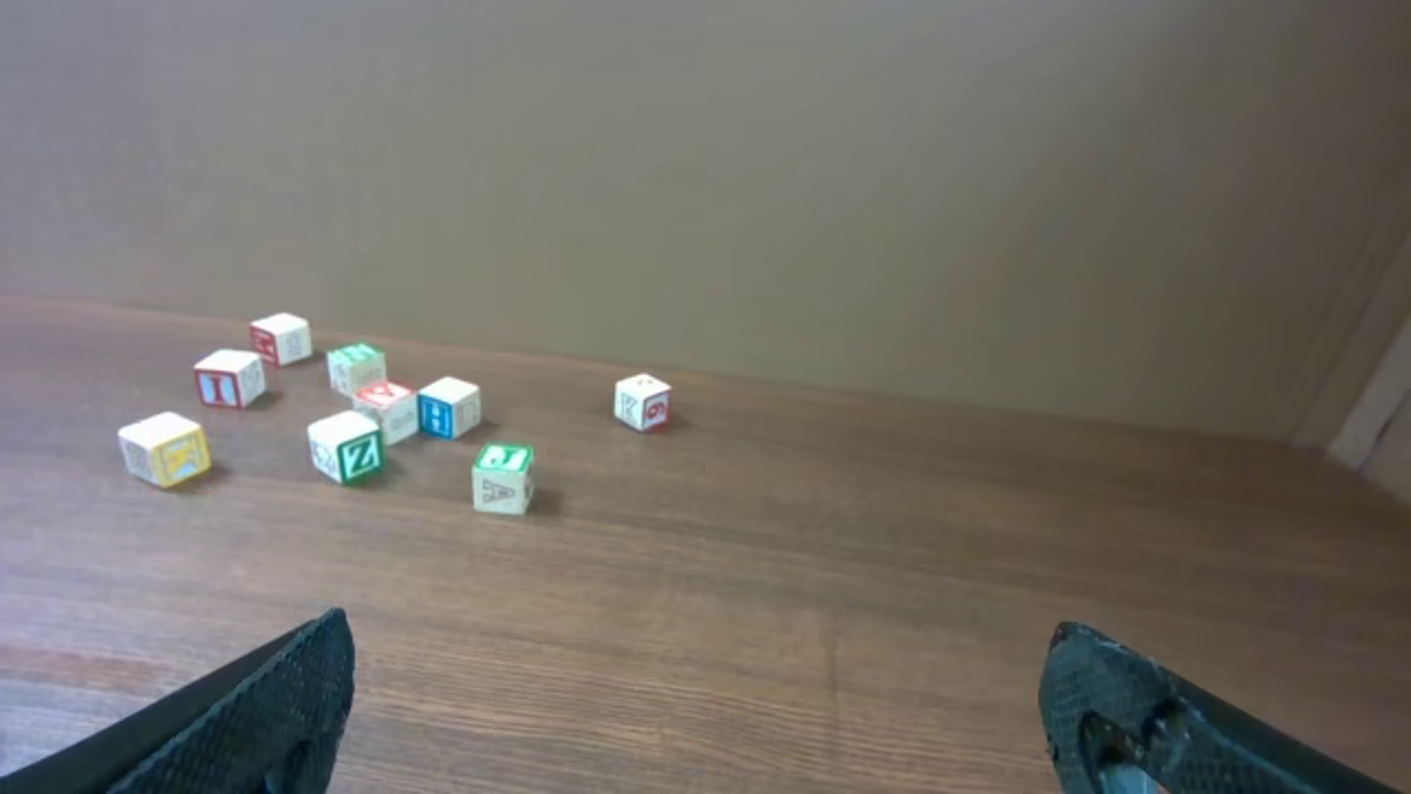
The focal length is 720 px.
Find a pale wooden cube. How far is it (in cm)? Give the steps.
Location: (164, 448)
Endpoints: (126, 464), (204, 435)
Apparent size = √((204 - 126)² + (464 - 435)²) = 83 px
Real size ≈ 4.6 cm
Distance = focal length · real size / apparent size = 720 · 4.6 / 83 = 39.9 cm
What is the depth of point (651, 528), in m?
0.427
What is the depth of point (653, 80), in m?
0.546
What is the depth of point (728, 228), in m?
0.593
